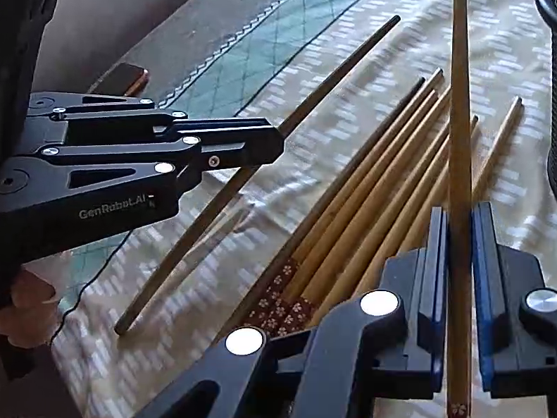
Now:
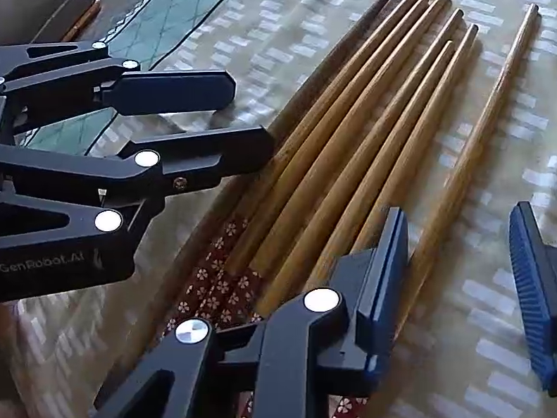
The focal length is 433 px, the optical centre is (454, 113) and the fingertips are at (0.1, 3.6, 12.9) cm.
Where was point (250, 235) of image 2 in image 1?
[302, 274]
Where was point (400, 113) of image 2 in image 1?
[415, 185]
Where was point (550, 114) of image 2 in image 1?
[528, 185]
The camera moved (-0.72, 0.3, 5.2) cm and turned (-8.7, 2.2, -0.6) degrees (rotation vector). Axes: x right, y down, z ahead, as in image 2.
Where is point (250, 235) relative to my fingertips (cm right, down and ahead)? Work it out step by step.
Match in image 1: (302, 274)
Lens distortion: too large to triangulate
Depth by eye ~ 13.0 cm
Right of the camera ~ -6.9 cm
Down from the camera ~ 4.1 cm
Offset = (right, down, depth) - fingertips = (-6.9, 4.1, 13.0) - (0.1, 3.6, 12.9) = (-7.0, 0.5, 0.1) cm
Between the fingers? no
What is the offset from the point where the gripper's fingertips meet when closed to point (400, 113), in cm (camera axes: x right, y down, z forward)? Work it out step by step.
Match in image 1: (415, 185)
Lens distortion: small
Corrected for the turn = (415, 185) rotated by (8.7, -2.2, 0.6) degrees = (398, 118)
Disparity in y = 118 - 113 = 5 px, too small to triangulate
Depth by eye ~ 15.8 cm
Right of the camera = (x - centre x) * depth / focal length = (400 - 454) * 15.8 / 433 = -2.0 cm
Down from the camera = (y - centre y) * depth / focal length = (113 - 113) * 15.8 / 433 = 0.0 cm
Offset = (right, down, depth) - fingertips = (-2.0, 0.0, 15.8) - (0.1, 3.6, 12.9) = (-2.1, -3.6, 2.9) cm
Between the fingers? no
